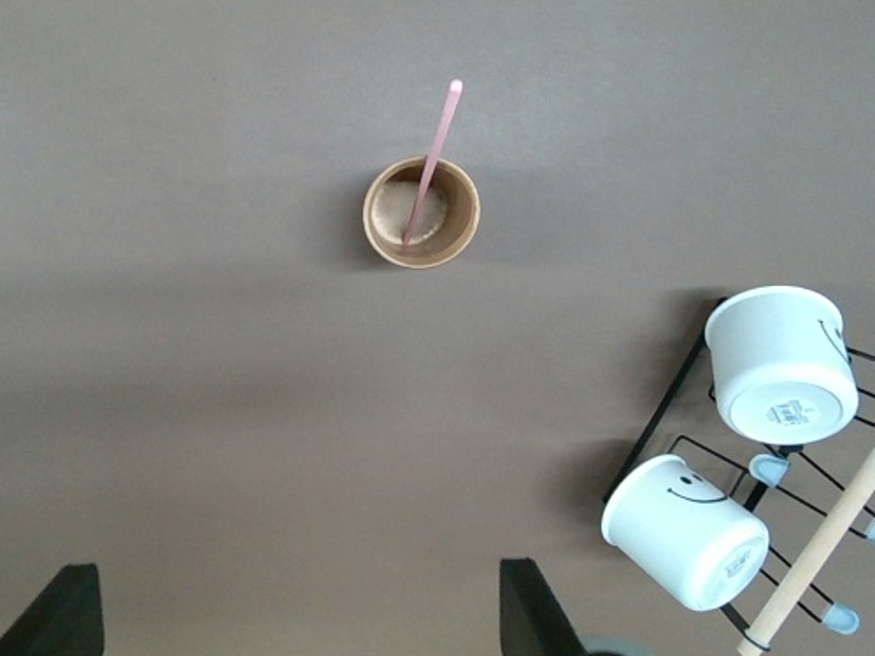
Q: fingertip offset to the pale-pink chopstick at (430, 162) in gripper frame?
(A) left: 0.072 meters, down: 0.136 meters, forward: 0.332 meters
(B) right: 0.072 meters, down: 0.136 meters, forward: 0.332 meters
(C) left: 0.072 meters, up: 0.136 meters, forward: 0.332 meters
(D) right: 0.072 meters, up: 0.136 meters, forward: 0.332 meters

(D) right: 0.072 meters, up: 0.136 meters, forward: 0.332 meters

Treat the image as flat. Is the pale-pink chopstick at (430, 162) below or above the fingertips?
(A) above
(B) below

(A) above

